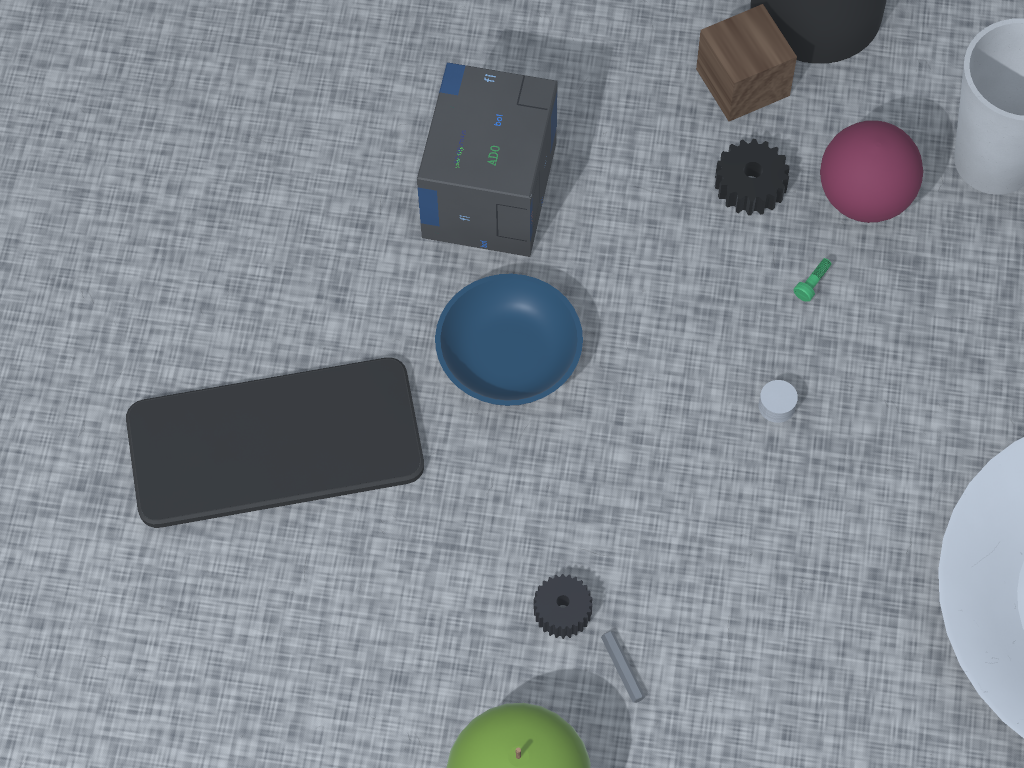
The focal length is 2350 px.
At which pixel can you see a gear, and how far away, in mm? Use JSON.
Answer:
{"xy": [748, 187], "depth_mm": 1318}

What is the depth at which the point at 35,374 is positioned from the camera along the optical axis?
1.288 meters

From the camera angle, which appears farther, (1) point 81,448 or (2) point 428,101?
(2) point 428,101

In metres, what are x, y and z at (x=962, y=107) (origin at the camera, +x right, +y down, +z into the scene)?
(0.246, -0.151, 1.284)

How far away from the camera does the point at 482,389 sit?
4.177 feet

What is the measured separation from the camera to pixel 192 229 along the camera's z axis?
4.354 ft

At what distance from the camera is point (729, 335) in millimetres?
1295

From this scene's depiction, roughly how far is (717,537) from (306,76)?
370 mm

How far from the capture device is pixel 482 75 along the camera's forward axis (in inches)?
50.87

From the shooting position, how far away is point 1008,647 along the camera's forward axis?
1.205 m

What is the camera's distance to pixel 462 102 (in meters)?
1.285

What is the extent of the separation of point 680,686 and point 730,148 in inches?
12.44

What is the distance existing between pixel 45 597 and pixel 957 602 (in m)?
0.474

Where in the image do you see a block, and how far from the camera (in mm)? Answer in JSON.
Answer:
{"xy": [745, 62], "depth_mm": 1325}

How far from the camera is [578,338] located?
1.272 m

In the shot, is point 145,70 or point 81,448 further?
point 145,70

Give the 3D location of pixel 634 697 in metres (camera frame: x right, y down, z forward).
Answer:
(0.063, 0.160, 1.198)

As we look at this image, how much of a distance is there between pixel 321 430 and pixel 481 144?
17.7 centimetres
